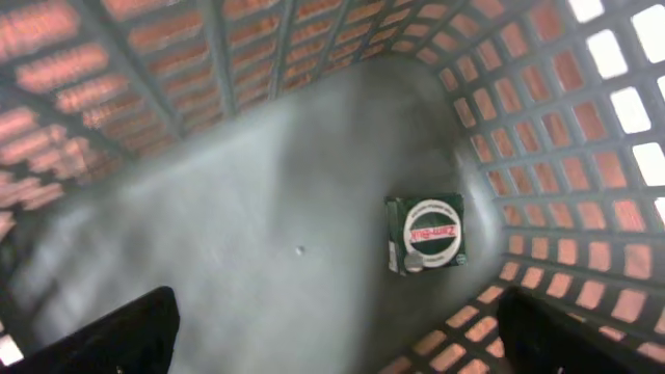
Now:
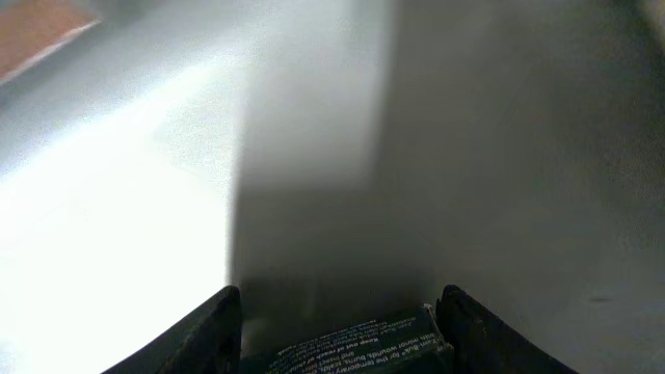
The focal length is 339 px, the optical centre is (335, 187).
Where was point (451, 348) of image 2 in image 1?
on the gripper
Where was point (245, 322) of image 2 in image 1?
on the gripper
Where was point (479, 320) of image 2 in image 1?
on the gripper
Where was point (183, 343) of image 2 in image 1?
on the gripper
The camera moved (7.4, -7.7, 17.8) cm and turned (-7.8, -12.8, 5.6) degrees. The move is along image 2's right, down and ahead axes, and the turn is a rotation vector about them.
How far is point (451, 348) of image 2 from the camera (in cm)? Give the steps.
Same point in image 1: it moves with the camera, so can't triangulate
Estimated depth: about 7.8 cm
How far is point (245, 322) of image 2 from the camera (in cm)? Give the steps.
Same point in image 1: it moves with the camera, so can't triangulate
Estimated depth: about 8.9 cm
